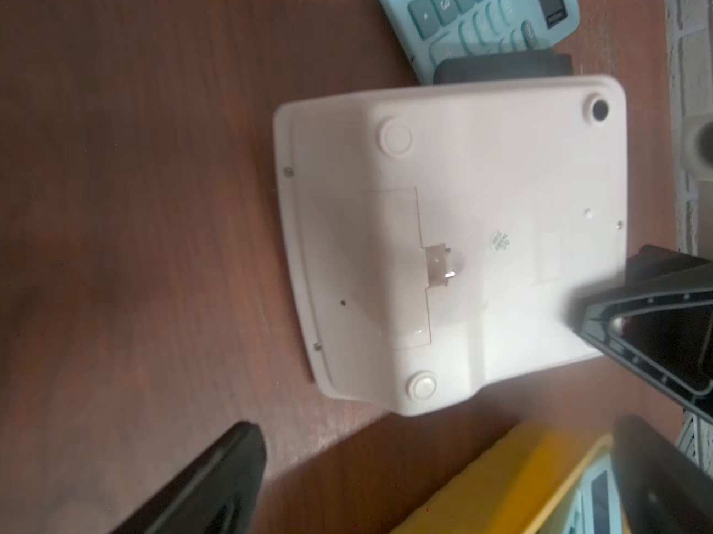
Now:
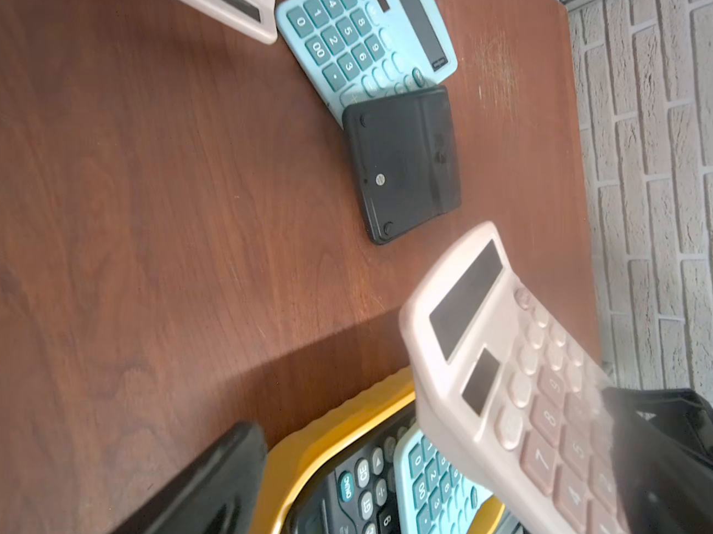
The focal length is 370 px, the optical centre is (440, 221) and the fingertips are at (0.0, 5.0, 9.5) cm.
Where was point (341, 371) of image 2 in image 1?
[410, 459]
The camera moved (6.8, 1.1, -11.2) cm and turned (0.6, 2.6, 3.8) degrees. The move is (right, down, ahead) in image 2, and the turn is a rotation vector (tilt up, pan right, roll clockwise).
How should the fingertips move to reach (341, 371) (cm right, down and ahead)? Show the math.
Match in image 1: (410, 459)
Lens distortion: small
With the camera's turn undone = (410, 459) rotated by (-0.6, -2.6, -3.8) degrees = (409, 467)
Parallax in y = 467 − 371 = 96 px
Pixels from centre = 467 − 221 = 246 px
Depth = (focal length × move down − pixels from centre × move ahead) ÷ parallax = (370 × 1.1 − 246 × (-11.2)) ÷ 96 = (407 − (-2755.2)) ÷ 96 = 3162.2 ÷ 96 = 32.9 cm
Right of the camera ≈ -8.9 cm
Down from the camera ≈ 12.5 cm
Offset = (right, down, depth) − fingertips = (-8.9, 12.5, 32.9) − (0.0, 5.0, 9.5) = (-8.9, 7.5, 23.4) cm
Between the fingers? no
